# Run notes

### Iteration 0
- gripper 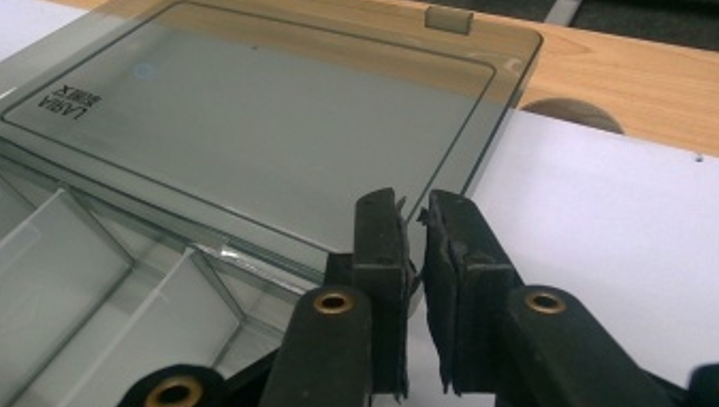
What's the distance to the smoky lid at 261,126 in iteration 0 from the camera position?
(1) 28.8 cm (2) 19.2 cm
2
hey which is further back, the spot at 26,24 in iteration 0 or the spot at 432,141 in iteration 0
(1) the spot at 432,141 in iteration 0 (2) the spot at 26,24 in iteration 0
2

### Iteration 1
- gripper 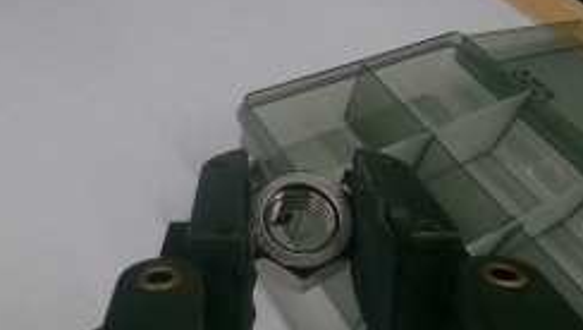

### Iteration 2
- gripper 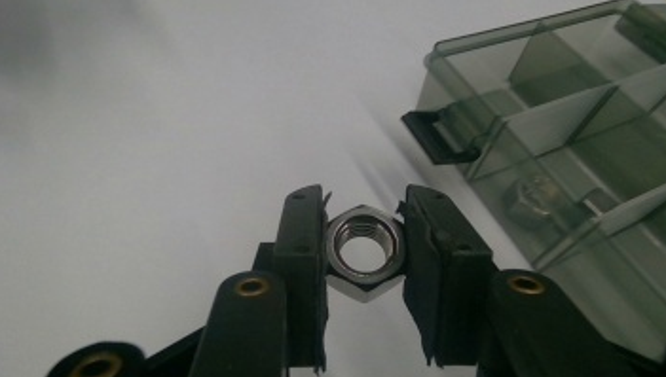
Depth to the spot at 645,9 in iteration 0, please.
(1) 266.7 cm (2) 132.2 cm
2
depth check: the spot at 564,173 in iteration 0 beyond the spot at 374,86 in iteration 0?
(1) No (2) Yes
1
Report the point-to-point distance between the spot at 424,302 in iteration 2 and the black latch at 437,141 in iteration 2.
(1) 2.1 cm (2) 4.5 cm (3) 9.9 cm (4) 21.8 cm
3
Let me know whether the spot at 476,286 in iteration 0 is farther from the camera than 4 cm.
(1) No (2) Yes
2
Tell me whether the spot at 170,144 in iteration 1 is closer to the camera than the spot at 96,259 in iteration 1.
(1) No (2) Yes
1
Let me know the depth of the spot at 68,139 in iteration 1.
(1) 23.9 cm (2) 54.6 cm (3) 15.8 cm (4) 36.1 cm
1
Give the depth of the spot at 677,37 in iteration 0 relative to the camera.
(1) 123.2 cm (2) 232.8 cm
1
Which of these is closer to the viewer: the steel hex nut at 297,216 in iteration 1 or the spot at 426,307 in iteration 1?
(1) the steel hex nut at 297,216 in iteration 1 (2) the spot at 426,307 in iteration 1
2
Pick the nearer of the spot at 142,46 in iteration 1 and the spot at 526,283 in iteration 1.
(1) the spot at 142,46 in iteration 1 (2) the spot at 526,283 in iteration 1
2
